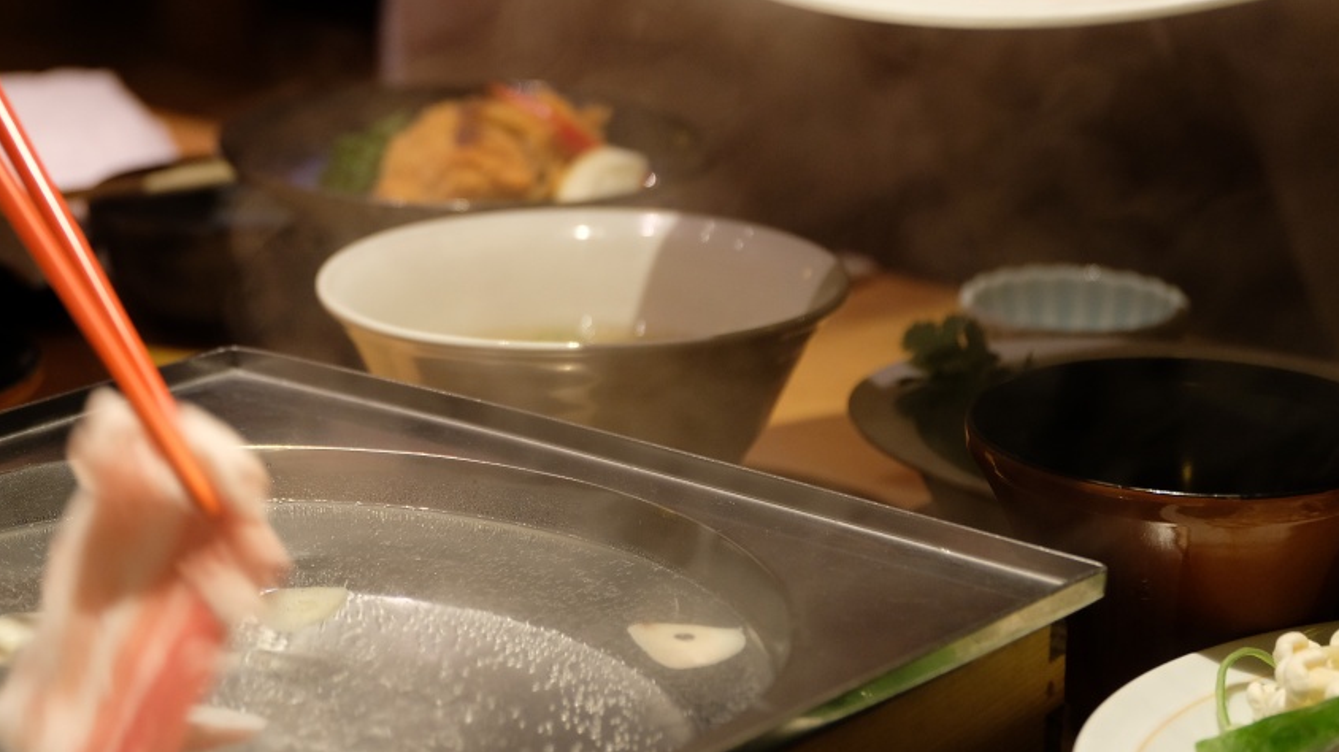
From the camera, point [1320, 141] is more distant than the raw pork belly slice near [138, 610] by 43.0 cm.
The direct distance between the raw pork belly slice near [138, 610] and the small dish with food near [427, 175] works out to 38.5 cm.
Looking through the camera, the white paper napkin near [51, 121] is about 121.6 cm away.
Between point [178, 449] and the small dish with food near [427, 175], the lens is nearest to point [178, 449].
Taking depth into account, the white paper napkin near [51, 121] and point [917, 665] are 65.1 cm apart.
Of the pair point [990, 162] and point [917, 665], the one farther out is point [990, 162].
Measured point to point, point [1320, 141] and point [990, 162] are 19.6 cm apart.
